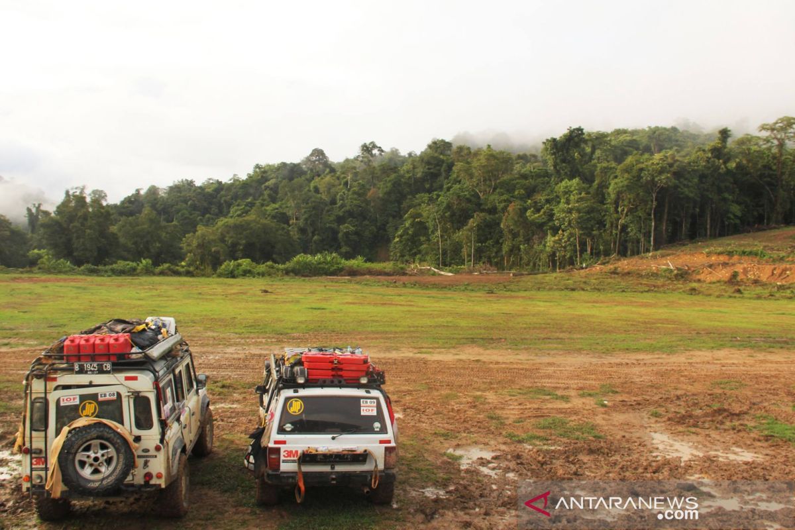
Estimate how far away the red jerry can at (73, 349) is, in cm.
661.3
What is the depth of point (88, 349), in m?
6.645
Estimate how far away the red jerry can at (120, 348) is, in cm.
669.1
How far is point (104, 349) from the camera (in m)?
6.648
